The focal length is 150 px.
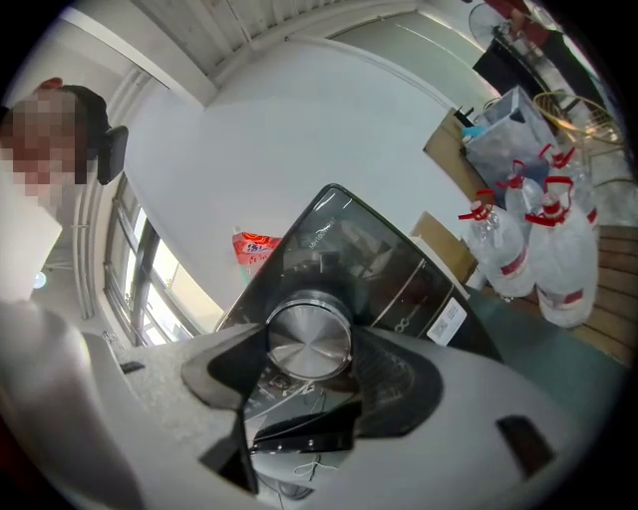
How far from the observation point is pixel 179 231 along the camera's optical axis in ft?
3.13

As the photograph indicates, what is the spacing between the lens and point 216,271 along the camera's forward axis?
959 mm

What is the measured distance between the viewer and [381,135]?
76.4cm

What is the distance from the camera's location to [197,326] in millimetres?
1450

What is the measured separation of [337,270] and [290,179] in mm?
889

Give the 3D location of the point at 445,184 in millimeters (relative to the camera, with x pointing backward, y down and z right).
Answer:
(-744, -451, 848)

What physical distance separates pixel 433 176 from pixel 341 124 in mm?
676

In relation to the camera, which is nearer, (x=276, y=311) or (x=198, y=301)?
(x=276, y=311)

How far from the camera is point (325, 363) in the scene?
3.54 inches

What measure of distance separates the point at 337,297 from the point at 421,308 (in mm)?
82

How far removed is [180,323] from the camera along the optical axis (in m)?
1.42

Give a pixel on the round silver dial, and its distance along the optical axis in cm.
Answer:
[308,338], 9.1 cm

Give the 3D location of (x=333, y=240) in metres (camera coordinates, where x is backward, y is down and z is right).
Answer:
(-0.118, -0.011, 0.015)

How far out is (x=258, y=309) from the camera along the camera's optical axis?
0.358 feet

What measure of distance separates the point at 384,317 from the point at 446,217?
3.501ft

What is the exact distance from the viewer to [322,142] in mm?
805

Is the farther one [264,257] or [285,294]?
[264,257]

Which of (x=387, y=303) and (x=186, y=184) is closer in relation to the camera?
(x=387, y=303)
